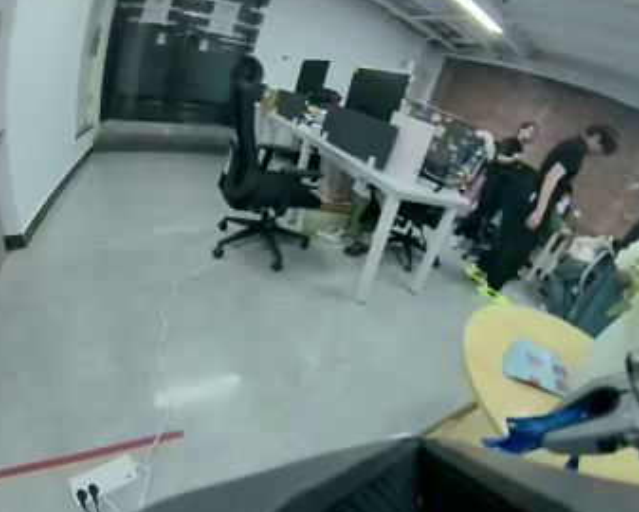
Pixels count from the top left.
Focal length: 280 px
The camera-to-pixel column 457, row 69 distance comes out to 13.2 ft.
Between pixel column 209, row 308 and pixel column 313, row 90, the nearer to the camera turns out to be pixel column 209, row 308.
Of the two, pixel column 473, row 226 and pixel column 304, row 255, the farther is pixel column 473, row 226.
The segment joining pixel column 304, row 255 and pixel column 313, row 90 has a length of 4.6 ft.
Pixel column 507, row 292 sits 7.5 ft from the camera.
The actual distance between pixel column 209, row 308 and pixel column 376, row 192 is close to 4.3 ft.
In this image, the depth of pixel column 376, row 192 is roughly 6.7 ft.
